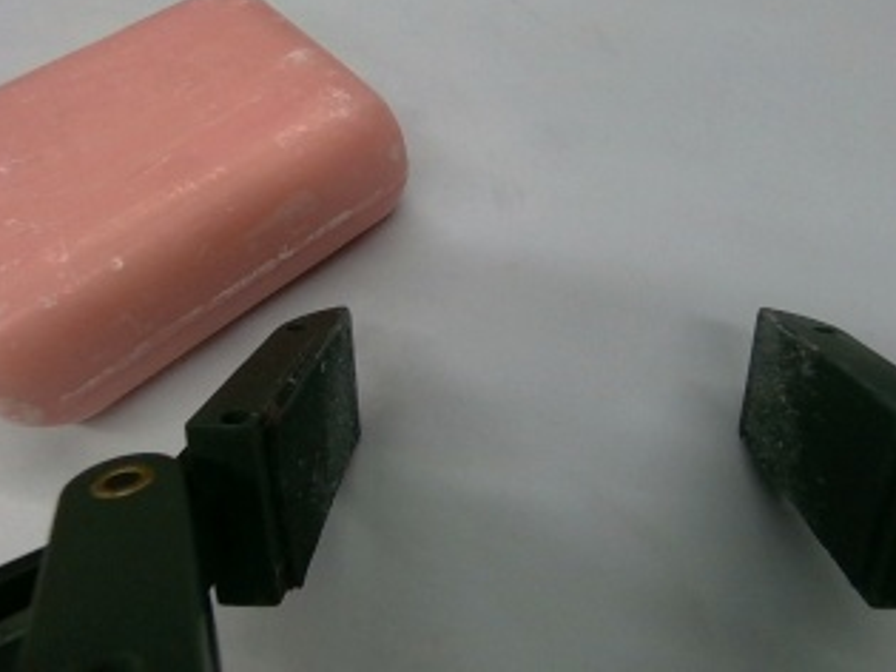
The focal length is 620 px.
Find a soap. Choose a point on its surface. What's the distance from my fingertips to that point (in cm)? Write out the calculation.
Where the fingertips would meet: at (548, 366), depth ≈ 11.2 cm
Soap: at (140, 203), depth ≈ 9.0 cm
Forward = object depth - fingertip depth = 9.0 - 11.2 = -2.2 cm
Right of the fingertips ≈ -6.2 cm
Down from the fingertips ≈ -2.5 cm
Distance = sqrt(forward^2 + right^2 + down^2) = sqrt((-2.2)^2 + (-6.2)^2 + (-2.5)^2) = 7.0 cm
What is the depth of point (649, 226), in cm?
12.7
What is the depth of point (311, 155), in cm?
9.7
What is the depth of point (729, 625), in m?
0.09
